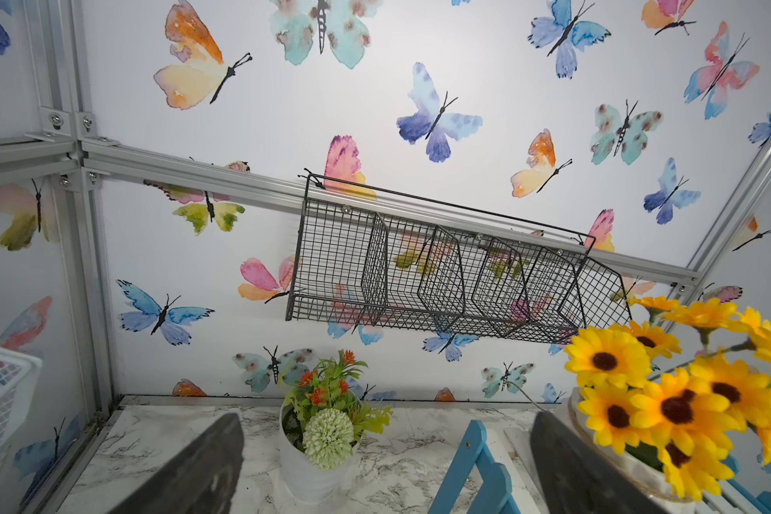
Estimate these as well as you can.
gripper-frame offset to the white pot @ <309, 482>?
10.1 centimetres to the left, 35.9 centimetres down, 17.0 centimetres forward
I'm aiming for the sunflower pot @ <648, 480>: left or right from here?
right
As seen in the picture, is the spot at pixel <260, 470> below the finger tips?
yep
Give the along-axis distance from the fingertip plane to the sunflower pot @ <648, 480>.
4.0 centimetres
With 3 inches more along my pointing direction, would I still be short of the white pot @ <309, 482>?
yep
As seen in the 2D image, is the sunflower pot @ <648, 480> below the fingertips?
yep
